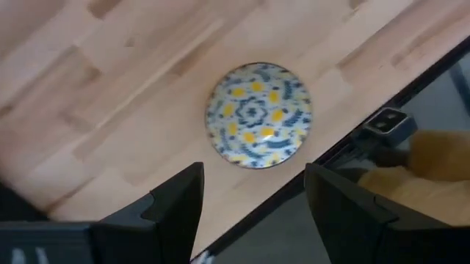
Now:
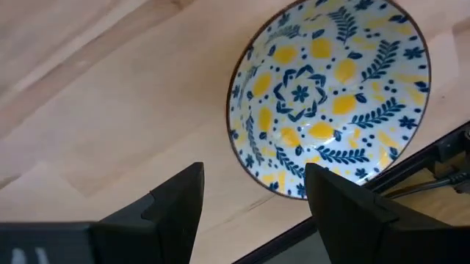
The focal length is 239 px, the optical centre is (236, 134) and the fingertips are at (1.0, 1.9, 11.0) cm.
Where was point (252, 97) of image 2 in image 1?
[223, 117]
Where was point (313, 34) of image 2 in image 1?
[250, 80]
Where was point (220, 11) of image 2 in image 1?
[200, 74]
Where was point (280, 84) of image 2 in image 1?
[239, 108]
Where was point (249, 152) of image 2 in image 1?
[221, 145]
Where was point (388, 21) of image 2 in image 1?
[279, 74]
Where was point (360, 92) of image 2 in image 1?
[284, 107]
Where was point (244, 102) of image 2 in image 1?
[217, 120]
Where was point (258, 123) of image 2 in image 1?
[228, 131]
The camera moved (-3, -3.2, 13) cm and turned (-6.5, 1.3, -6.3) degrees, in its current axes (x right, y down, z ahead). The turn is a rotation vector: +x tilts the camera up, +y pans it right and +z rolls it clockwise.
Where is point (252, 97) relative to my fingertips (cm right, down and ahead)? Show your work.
Same point in image 1: (223, 117)
Lens distortion: small
Corrected for the turn = (223, 117) rotated by (6.5, -1.3, 6.3) degrees = (221, 88)
Shift in x = 221 - 252 = -31 px
Pixels from centre = 221 - 236 = -15 px
Depth = (focal length · move right - pixels from centre · move ahead) / shift = (239 · (-3) - (-15) · 13) / (-31) = (-717 - (-195)) / (-31) = -522 / (-31) = 16.8 cm
Right of the camera = (x - centre x) · depth / focal length = (252 - 236) · 16.8 / 239 = 1.1 cm
Down from the camera = (y - centre y) · depth / focal length = (97 - 134) · 16.8 / 239 = -2.6 cm
Offset = (right, down, depth) - fingertips = (1.1, -2.6, 16.8) - (1.0, 1.9, 11.0) = (0.1, -4.5, 5.8) cm
Between the fingers? no
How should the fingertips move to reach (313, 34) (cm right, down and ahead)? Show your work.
Same point in image 1: (250, 80)
Lens distortion: small
Corrected for the turn = (250, 80) rotated by (6.5, -1.3, 6.3) degrees = (252, 52)
Shift in x = 252 - 313 = -61 px
Pixels from centre = 252 - 236 = 16 px
Depth = (focal length · move right - pixels from centre · move ahead) / shift = (239 · (-3) - 16 · 13) / (-61) = (-717 - 208) / (-61) = -925 / (-61) = 15.2 cm
Right of the camera = (x - centre x) · depth / focal length = (313 - 236) · 15.2 / 239 = 4.9 cm
Down from the camera = (y - centre y) · depth / focal length = (34 - 134) · 15.2 / 239 = -6.4 cm
Offset = (right, down, depth) - fingertips = (4.9, -6.4, 15.2) - (1.0, 1.9, 11.0) = (3.9, -8.3, 4.2) cm
Between the fingers? no
